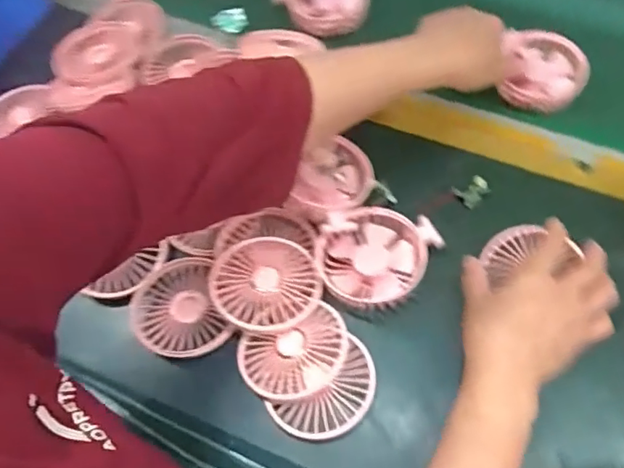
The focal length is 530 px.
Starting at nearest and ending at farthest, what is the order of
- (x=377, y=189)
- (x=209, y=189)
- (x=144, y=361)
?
(x=209, y=189) < (x=377, y=189) < (x=144, y=361)

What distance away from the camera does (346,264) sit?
0.46 metres

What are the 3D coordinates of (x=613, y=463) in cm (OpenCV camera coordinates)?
(21.9, 16.7, 35.8)

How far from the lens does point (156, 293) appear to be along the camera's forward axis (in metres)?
0.49

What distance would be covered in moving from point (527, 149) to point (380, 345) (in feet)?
0.79

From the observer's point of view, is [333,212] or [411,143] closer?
[333,212]

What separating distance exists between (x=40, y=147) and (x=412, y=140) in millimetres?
331

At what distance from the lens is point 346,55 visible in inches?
16.47

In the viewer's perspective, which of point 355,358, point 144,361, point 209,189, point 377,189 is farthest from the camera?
point 144,361

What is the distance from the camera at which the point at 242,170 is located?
382 millimetres

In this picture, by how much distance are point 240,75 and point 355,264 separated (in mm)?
177

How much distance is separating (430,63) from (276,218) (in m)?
0.19

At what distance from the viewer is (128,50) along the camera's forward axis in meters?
0.63

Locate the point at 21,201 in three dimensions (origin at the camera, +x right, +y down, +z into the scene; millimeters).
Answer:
(-156, -17, 314)

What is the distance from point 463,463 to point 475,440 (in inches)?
0.68

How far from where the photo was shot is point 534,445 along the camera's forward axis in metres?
0.37

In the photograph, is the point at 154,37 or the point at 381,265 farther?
the point at 154,37

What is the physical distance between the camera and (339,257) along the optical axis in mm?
463

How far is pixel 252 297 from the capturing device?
17.20 inches

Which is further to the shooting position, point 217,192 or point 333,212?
point 333,212

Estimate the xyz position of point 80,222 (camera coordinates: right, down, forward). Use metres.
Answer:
(-0.130, -0.006, 0.325)

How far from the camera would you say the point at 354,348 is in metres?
0.43

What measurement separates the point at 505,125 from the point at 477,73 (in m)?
0.06
